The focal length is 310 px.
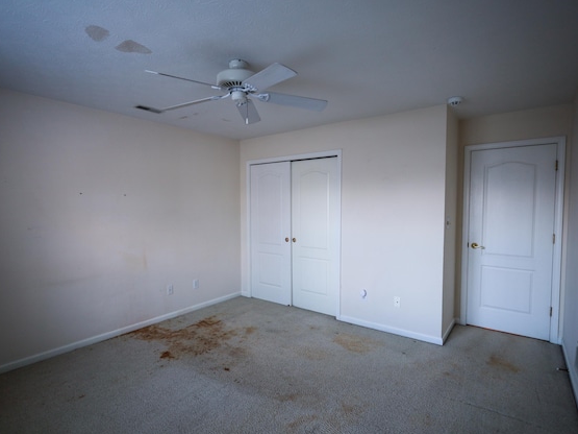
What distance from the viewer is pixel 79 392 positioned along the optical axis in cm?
239

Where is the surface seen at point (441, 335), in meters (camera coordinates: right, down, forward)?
(1.55, 1.20, 3.11)

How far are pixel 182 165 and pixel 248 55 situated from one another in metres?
2.30

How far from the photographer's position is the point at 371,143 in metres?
3.49

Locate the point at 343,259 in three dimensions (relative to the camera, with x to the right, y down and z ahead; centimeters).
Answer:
(66, 52, 376)

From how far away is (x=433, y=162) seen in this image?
3.10 metres

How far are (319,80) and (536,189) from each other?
260 cm

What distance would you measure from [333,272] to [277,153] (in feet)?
5.93

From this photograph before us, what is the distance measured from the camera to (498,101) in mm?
2903

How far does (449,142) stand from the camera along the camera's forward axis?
316cm

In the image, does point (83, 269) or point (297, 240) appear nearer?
point (83, 269)

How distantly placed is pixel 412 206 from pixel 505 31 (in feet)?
5.79

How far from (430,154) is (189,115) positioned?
2.59m

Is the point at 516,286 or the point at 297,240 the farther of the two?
the point at 297,240

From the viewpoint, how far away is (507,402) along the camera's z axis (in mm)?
2214

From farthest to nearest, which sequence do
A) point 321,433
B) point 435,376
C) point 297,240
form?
point 297,240 → point 435,376 → point 321,433

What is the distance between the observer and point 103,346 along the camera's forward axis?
3.16 m

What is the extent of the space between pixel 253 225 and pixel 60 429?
10.4 ft

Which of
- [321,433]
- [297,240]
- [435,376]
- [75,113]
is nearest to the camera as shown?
[321,433]

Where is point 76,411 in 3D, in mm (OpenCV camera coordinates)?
(-1490, 1364, 2178)

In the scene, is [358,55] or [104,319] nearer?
[358,55]

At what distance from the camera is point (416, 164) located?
321 cm

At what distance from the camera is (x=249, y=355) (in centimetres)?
296
